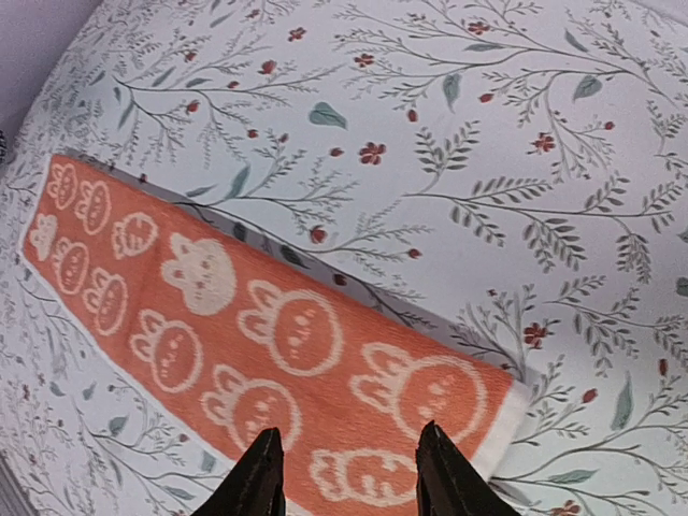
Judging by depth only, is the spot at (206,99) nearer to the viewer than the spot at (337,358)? no
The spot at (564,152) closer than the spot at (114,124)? yes
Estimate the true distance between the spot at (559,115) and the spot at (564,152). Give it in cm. 2.7 cm
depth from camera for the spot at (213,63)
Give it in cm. 28.7 cm
